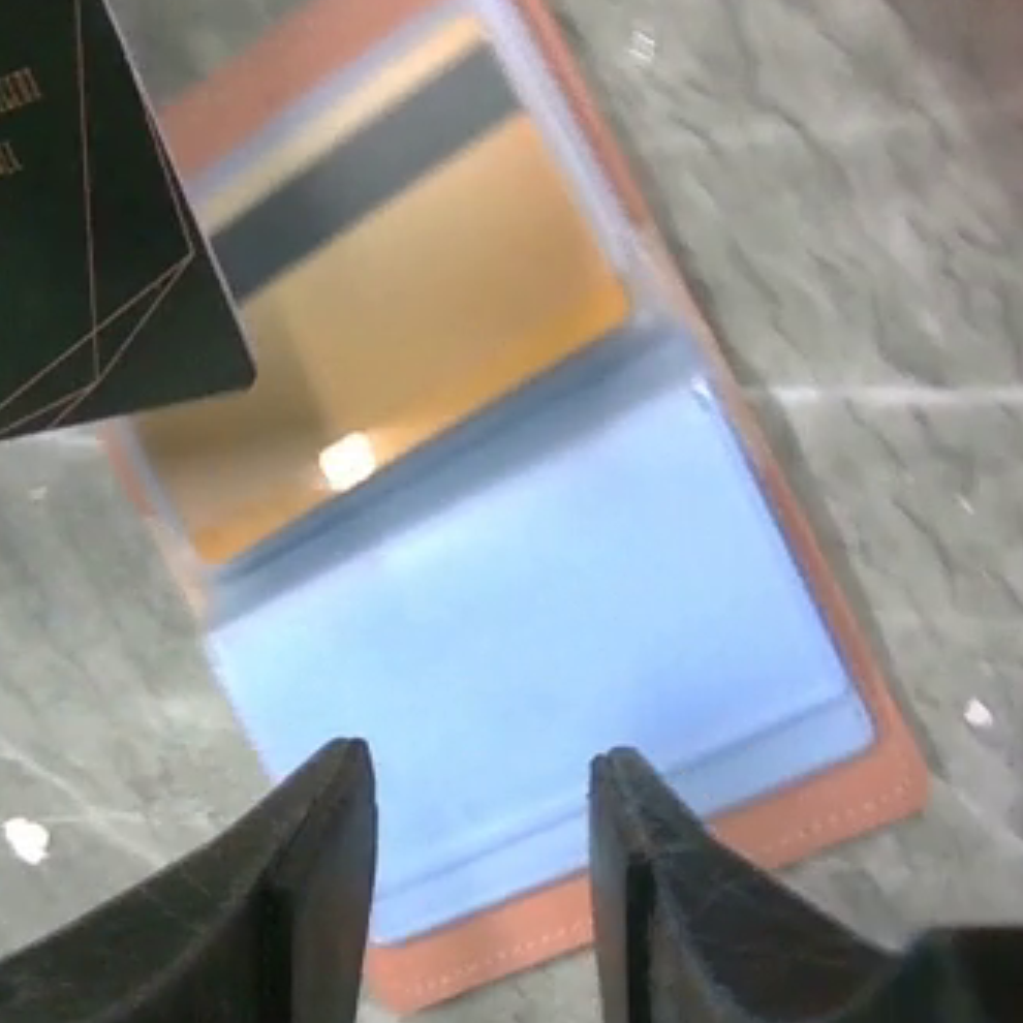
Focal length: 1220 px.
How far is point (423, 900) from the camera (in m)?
0.210
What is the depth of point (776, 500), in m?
0.191
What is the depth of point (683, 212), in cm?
19.2
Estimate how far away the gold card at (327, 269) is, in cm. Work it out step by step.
Physical span ≈ 5.4 cm
Edge pixels: (261, 159), (428, 438)
Span in the image = √((428 - 261)² + (438 - 159)²) = 325 px
Depth = focal length · physical span / span in the image = 1220 · 5.4 / 325 = 20.3 cm
